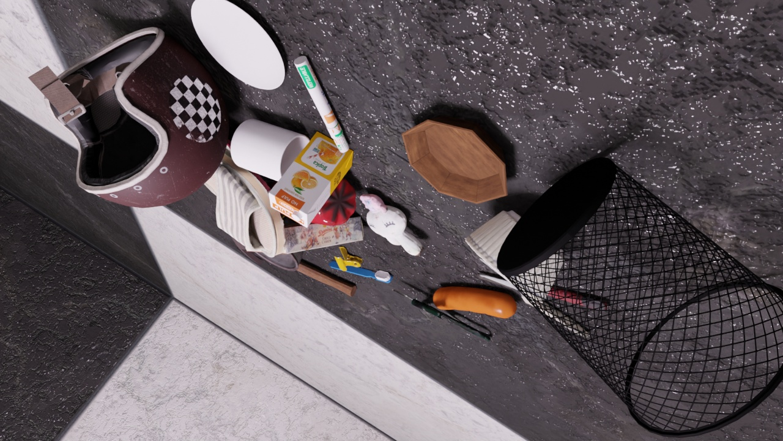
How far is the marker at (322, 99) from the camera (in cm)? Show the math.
Opposite edges: (298, 56), (345, 152)
True span parallel to the image plane ≈ 13.3 cm
Span in pixels = sqrt((345 - 298)^2 + (152 - 56)^2) = 107 px
Focal length ≈ 560 px
Distance from the camera = focal length * true span / span in pixels = 560 * 13.3 / 107 = 69.6 cm
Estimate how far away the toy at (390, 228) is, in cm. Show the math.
Opposite edges: (361, 202), (421, 243)
True span parallel to the image plane ≈ 10.9 cm
Span in pixels = sqrt((421 - 361)^2 + (243 - 202)^2) = 73 px
Distance from the camera = focal length * true span / span in pixels = 560 * 10.9 / 73 = 83.6 cm
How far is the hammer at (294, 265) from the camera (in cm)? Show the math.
Opposite edges: (233, 241), (356, 286)
True span parallel to the image plane ≈ 29.3 cm
Span in pixels = sqrt((356 - 233)^2 + (286 - 241)^2) = 131 px
Distance from the camera = focal length * true span / span in pixels = 560 * 29.3 / 131 = 125.3 cm
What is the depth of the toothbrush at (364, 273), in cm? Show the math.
Opposite edges: (328, 263), (391, 278)
True span parallel to the image plane ≈ 12.7 cm
Span in pixels = sqrt((391 - 328)^2 + (278 - 263)^2) = 65 px
Distance from the camera = focal length * true span / span in pixels = 560 * 12.7 / 65 = 109.4 cm
